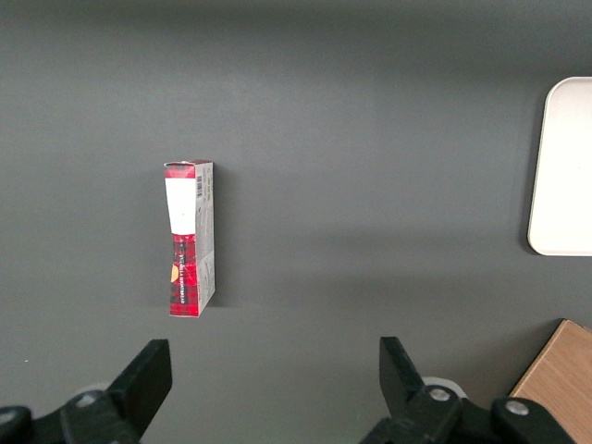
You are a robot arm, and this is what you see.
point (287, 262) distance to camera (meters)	0.57
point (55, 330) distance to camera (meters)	0.58
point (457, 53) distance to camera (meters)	0.51
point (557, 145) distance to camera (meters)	0.53
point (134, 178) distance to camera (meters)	0.54
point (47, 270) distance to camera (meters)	0.56
